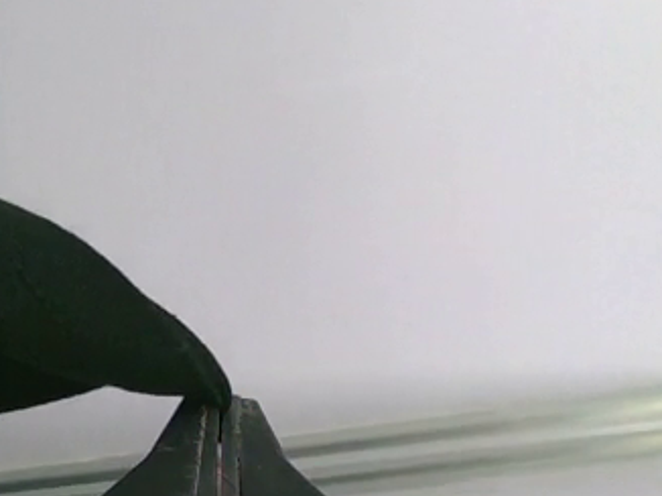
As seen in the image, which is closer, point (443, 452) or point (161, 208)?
point (161, 208)

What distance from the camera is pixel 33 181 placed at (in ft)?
1.26

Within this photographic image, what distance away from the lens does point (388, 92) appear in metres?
0.38

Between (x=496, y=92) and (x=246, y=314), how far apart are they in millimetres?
172

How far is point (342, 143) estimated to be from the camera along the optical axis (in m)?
0.39

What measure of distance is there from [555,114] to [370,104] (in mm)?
89

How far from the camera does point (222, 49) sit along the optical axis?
35.7cm

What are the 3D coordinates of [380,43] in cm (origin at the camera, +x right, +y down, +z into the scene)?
(2.1, -9.0, 36.6)

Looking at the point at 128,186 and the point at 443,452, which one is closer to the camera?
the point at 128,186

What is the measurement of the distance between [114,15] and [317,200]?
13.1 centimetres

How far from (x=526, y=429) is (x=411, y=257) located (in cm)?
14.1

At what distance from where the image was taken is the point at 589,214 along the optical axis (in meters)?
0.43

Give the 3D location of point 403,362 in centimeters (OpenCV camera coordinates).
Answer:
(4.1, 6.7, 47.0)

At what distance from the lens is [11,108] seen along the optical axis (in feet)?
1.19

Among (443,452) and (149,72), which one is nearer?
(149,72)

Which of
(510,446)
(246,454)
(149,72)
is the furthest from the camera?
(510,446)

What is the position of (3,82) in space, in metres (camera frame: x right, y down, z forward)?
(-0.150, -0.076, 0.356)

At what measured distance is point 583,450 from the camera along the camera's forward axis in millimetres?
487

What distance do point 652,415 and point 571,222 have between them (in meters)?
0.14

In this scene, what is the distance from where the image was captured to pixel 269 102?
0.37 m

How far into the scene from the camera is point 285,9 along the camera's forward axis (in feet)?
1.15

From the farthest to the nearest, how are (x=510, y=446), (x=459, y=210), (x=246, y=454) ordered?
(x=510, y=446)
(x=459, y=210)
(x=246, y=454)

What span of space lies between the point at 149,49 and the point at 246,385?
207 millimetres
